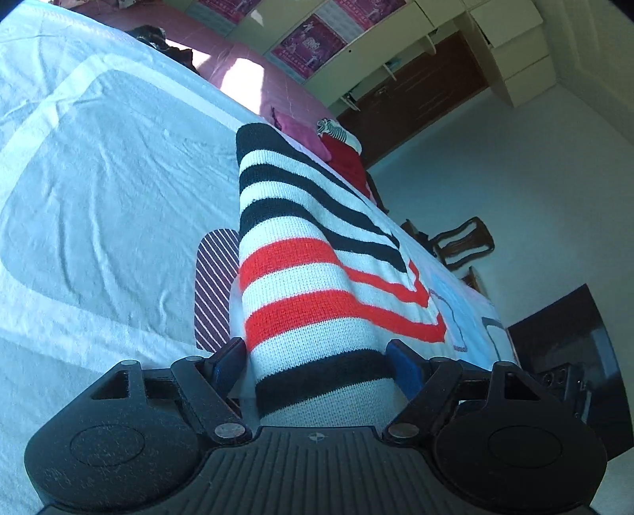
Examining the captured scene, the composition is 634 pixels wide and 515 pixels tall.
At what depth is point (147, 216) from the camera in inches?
5.86

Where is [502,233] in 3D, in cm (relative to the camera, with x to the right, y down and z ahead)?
(162.9, -35.7, 224.8)

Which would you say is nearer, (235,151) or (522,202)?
(235,151)

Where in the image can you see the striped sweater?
[308, 285]

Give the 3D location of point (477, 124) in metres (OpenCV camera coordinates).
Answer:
(1.780, -1.664, 2.656)

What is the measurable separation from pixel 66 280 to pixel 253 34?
7.945ft

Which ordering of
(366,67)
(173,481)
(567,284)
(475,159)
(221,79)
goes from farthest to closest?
1. (475,159)
2. (366,67)
3. (567,284)
4. (221,79)
5. (173,481)

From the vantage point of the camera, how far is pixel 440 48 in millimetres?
2176

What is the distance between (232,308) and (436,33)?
3.23 meters

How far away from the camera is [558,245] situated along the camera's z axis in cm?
186.0

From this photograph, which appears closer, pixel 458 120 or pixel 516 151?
pixel 516 151

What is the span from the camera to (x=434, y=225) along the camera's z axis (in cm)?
276.3

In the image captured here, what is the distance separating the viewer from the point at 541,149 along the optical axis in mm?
2085

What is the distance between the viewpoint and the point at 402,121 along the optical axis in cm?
300.1

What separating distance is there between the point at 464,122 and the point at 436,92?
472mm

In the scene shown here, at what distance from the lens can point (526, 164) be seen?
218.7 cm

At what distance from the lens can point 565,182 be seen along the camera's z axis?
1.89 metres

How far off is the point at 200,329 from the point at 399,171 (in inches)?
138.45
